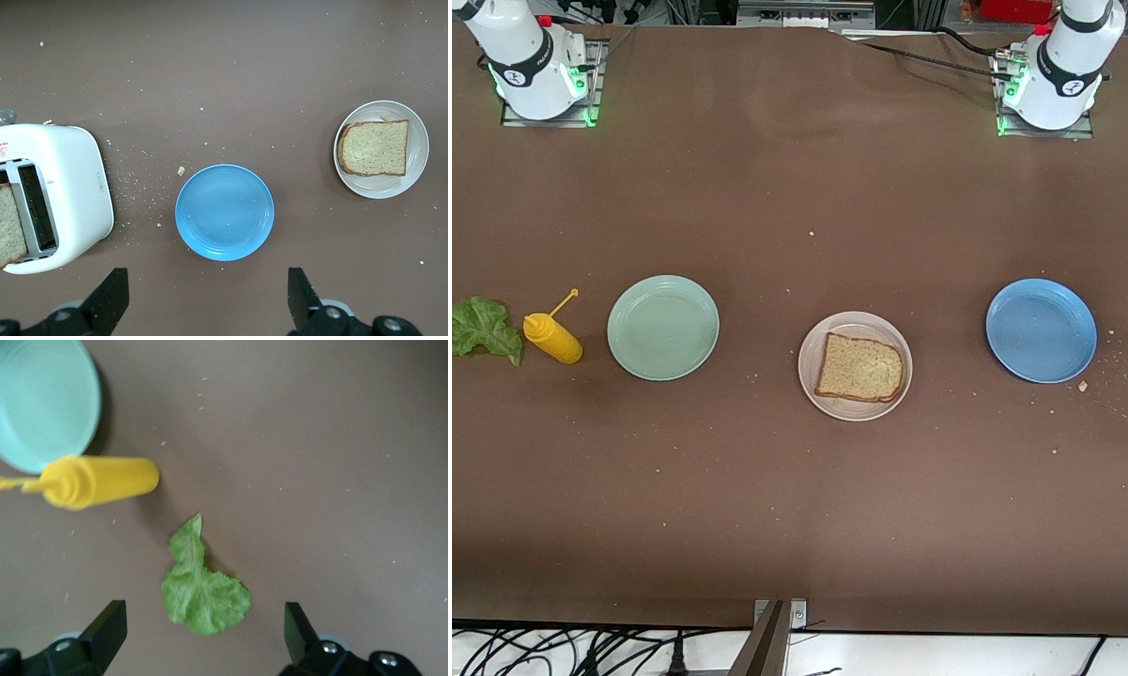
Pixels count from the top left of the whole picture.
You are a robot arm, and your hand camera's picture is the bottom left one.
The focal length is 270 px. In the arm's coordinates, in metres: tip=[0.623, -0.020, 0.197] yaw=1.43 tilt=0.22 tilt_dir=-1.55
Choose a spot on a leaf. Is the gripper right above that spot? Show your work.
Leaf: at (202, 592)
Spot straight below the gripper: (247, 532)
Offset right in the picture: about -0.062 m
Offset up in the picture: about -0.085 m
Picture right, in the arm's axes = (cos(yaw), sin(yaw)) = (cos(1.43), sin(1.43)) = (0.140, 0.990)
Picture up, in the arm's axes = (-sin(yaw), cos(yaw)) = (-0.990, 0.140)
Move = offset right * picture right + offset up * picture up = -0.062 * (0.140, 0.990) + (-0.085) * (-0.990, 0.140) = (0.075, -0.073) m
Target = tip + move = (0.623, -0.020) + (0.075, -0.073) = (0.698, -0.093) m
Length of the move = sqrt(0.075^2 + (-0.073)^2) = 0.105 m
Lined up (within 0.02 m)? 0.105 >= 0.02, so no
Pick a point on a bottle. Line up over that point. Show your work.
Bottle: at (98, 483)
Spot straight below the gripper: (247, 532)
Offset right in the picture: about -0.120 m
Offset up in the picture: about 0.071 m
Picture right, in the arm's axes = (cos(yaw), sin(yaw)) = (cos(1.43), sin(1.43)) = (0.140, 0.990)
Picture up, in the arm's axes = (-sin(yaw), cos(yaw)) = (-0.990, 0.140)
Move = offset right * picture right + offset up * picture up = -0.120 * (0.140, 0.990) + 0.071 * (-0.990, 0.140) = (-0.087, -0.109) m
Target = tip + move = (0.623, -0.020) + (-0.087, -0.109) = (0.536, -0.129) m
Length of the move = sqrt((-0.087)^2 + (-0.109)^2) = 0.139 m
Lined up before moving (within 0.02 m)? 0.139 >= 0.02, so no
